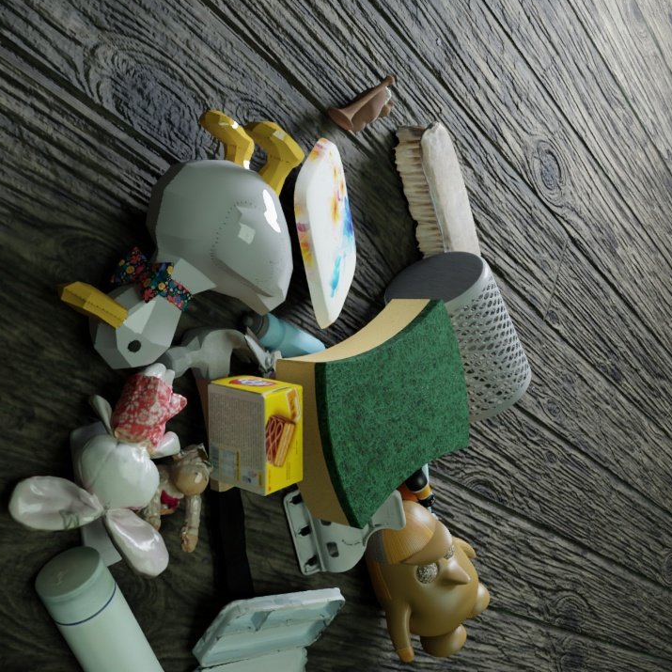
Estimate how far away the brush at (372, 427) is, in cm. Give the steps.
Edges: (368, 323), (367, 523)
Physical size across the view: about 23.4 cm
Size in the image = sqrt((368 - 367)^2 + (523 - 323)^2) = 200 px
Focal length: about 860 px
Depth = focal length * physical size / size in the image = 860 * 23.4 / 200 = 100.6 cm
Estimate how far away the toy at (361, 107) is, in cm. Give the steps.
Edges: (328, 115), (394, 78)
Physical size across the view: about 9.3 cm
Size in the image = sqrt((394 - 328)^2 + (115 - 78)^2) = 76 px
Depth = focal length * physical size / size in the image = 860 * 9.3 / 76 = 105.2 cm
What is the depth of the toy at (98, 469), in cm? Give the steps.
Edges: (155, 363), (154, 577)
Physical size across the view: about 19.9 cm
Size in the image = sqrt((155 - 154)^2 + (577 - 363)^2) = 214 px
Depth = focal length * physical size / size in the image = 860 * 19.9 / 214 = 80.0 cm
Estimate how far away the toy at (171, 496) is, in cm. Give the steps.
Edges: (202, 445), (182, 549)
Physical size across the view: about 10.7 cm
Size in the image = sqrt((202 - 182)^2 + (549 - 445)^2) = 106 px
Depth = focal length * physical size / size in the image = 860 * 10.7 / 106 = 86.8 cm
